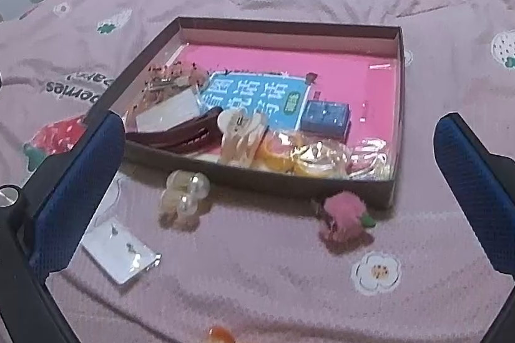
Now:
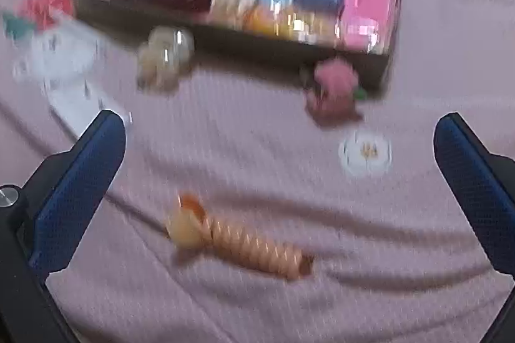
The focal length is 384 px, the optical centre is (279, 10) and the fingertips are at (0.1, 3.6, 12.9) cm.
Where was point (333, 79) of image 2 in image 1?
[341, 212]
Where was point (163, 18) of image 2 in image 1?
[178, 159]
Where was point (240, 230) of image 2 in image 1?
out of view
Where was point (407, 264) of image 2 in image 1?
out of view
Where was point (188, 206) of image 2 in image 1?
[218, 337]
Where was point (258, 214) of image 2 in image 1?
[281, 337]
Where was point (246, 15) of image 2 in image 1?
[256, 150]
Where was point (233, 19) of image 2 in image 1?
[244, 156]
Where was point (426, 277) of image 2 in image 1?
out of view
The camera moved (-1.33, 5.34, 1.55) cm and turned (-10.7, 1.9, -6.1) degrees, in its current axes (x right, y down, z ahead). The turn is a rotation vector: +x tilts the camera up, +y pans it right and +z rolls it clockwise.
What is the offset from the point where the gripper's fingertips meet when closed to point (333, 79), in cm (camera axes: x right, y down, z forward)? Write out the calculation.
Same point in image 1: (341, 212)
Lens distortion: too large to triangulate
Depth by eye ≈ 24.9 cm
Right of the camera = (x − centre x) × depth ÷ focal length = (333 − 279) × 24.9 ÷ 384 = 3.5 cm
Down from the camera = (y − centre y) × depth ÷ focal length = (79 − 10) × 24.9 ÷ 384 = 4.5 cm
Offset = (right, down, depth) − fingertips = (3.5, 4.5, 24.9) − (0.1, 3.6, 12.9) = (3.4, 0.9, 12.0) cm
Would closing now pinch that exact spot? no
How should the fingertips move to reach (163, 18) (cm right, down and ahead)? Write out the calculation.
Same point in image 1: (178, 159)
Lens distortion: too large to triangulate
Depth by eye ≈ 29.8 cm
Right of the camera ≈ -9.3 cm
Down from the camera ≈ 0.6 cm
Offset = (right, down, depth) − fingertips = (-9.3, 0.6, 29.8) − (0.1, 3.6, 12.9) = (-9.4, -3.0, 16.9) cm
Would closing now pinch that exact spot? no
